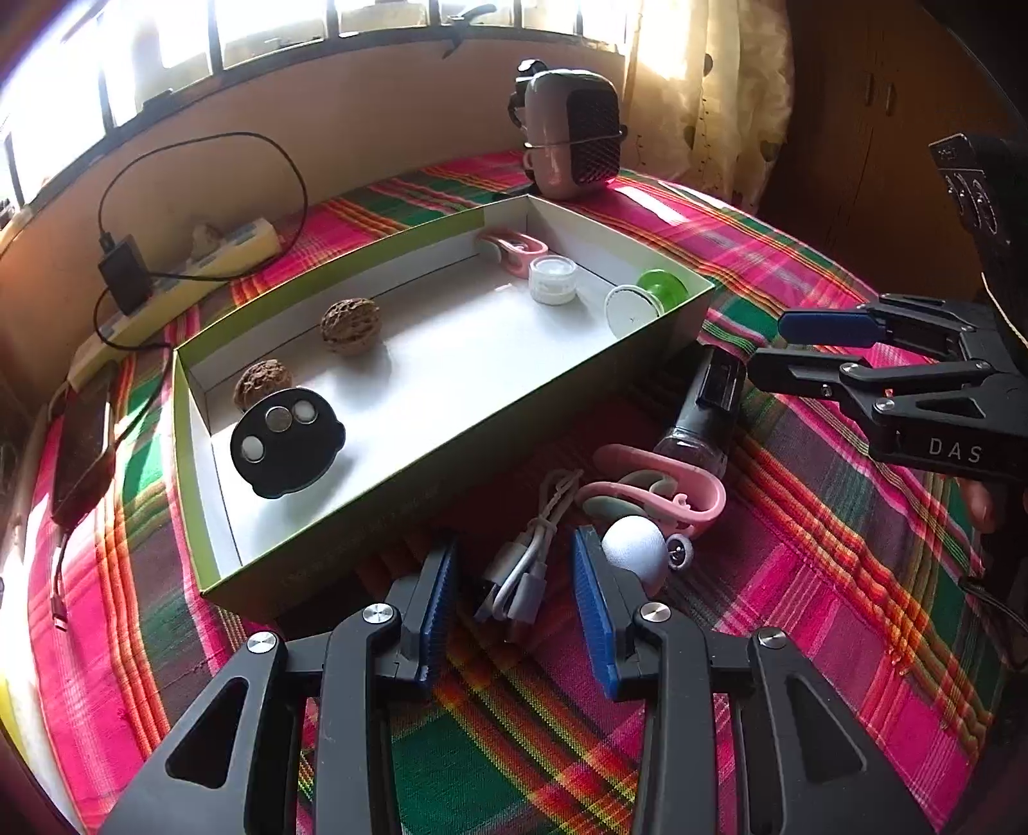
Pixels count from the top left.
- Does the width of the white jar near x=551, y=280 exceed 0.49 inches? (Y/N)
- Y.
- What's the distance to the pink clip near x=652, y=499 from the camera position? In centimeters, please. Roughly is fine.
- About 12 centimeters.
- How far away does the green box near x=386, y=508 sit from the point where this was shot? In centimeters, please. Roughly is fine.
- About 11 centimeters.
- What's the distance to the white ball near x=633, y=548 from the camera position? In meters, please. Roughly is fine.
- About 0.10 meters.
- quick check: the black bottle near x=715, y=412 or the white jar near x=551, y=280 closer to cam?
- The black bottle.
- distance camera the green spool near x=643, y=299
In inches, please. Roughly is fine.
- About 6 inches.
